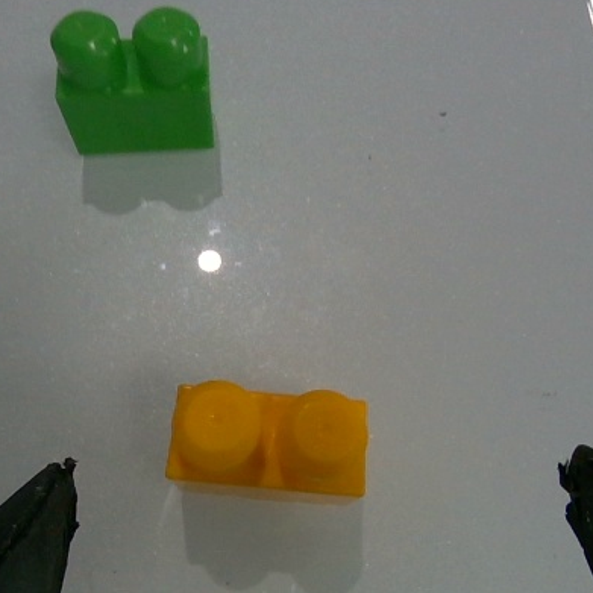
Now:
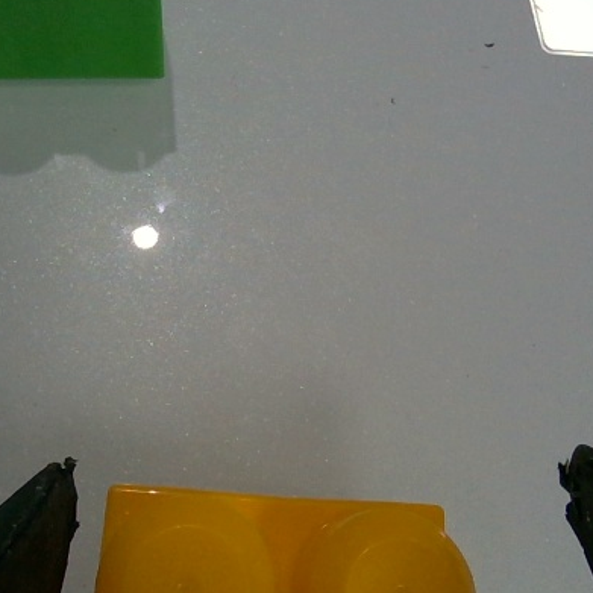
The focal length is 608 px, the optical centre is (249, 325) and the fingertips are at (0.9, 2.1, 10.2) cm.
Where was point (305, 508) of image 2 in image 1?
[282, 394]
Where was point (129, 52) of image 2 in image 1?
[191, 135]
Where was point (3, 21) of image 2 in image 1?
[115, 122]
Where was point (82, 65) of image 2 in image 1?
[161, 143]
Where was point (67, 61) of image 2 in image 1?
[152, 141]
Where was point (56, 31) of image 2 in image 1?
[146, 125]
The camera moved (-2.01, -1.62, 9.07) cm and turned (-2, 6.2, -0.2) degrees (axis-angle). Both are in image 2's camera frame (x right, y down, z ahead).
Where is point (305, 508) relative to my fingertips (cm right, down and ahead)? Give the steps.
Same point in image 1: (282, 394)
Lens distortion: small
Corrected for the turn = (282, 394) rotated by (2, -6.2, 0.2) degrees = (216, 373)
Shift in y = 373 − 508 = -135 px
Pixels from centre = 373 − 325 = 48 px
Depth = (focal length × move down − pixels from centre × move ahead) / shift = (608 × (-1.62) − 48 × 9.07) / (-135) = (-984.96 − 435.36) / (-135) = -1420.32 / (-135) = 10.5 cm
Right of the camera = (x − centre x) × depth / focal length = (305 − 249) × 10.5 / 608 = 1.0 cm
Down from the camera = (y − centre y) × depth / focal length = (508 − 325) × 10.5 / 608 = 3.2 cm
Offset = (right, down, depth) − fingertips = (1.0, 3.2, 10.5) − (0.9, 2.1, 10.2) = (0.1, 1.1, 0.3) cm
Would the fingertips close on that exact spot? maybe
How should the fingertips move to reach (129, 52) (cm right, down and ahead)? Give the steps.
Same point in image 1: (191, 135)
Lens distortion: small
Corrected for the turn = (191, 135) rotated by (2, -6.2, 0.2) degrees = (123, 108)
Shift in y = 108 − 52 = 56 px
Pixels from centre = 108 − 325 = -217 px
Depth = (focal length × move down − pixels from centre × move ahead) / shift = (608 × (-1.62) − (-217) × 9.07) / 56 = (-984.96 − (-1968.19)) / 56 = 983.23 / 56 = 17.6 cm
Right of the camera = (x − centre x) × depth / focal length = (129 − 249) × 17.6 / 608 = -3.5 cm
Down from the camera = (y − centre y) × depth / focal length = (52 − 325) × 17.6 / 608 = -7.9 cm
Offset = (right, down, depth) − fingertips = (-3.5, -7.9, 17.6) − (0.9, 2.1, 10.2) = (-4.4, -10.0, 7.4) cm
Would the fingertips close on that exact spot? no
